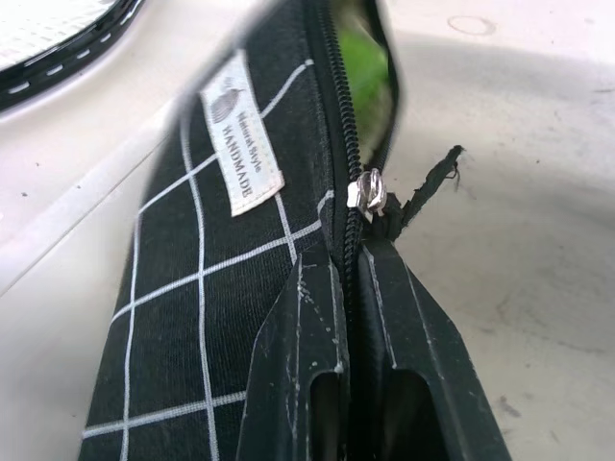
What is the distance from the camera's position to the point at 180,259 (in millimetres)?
135

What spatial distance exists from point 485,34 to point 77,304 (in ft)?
1.117

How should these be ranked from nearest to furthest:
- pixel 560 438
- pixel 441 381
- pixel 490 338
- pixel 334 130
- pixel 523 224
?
pixel 441 381 → pixel 334 130 → pixel 560 438 → pixel 490 338 → pixel 523 224

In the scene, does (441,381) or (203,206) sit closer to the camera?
(441,381)

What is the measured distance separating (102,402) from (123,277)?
5.5 centimetres

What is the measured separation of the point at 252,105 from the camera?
0.136 m

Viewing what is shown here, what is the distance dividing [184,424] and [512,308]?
5.16 inches

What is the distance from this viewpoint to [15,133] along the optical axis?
0.243 metres

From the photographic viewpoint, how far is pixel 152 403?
111 mm

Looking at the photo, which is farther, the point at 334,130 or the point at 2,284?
the point at 2,284

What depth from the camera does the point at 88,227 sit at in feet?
0.628

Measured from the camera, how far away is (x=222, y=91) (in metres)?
0.154

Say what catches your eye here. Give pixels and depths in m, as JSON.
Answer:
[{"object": "white label", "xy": [242, 134], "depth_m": 0.136}]

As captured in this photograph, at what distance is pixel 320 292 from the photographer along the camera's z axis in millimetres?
69

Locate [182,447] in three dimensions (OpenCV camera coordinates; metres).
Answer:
(-0.033, 0.056, 0.098)

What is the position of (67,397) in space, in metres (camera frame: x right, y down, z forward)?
(-0.083, 0.057, 0.130)

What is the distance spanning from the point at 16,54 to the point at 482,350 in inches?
13.62

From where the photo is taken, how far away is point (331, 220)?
8.8cm
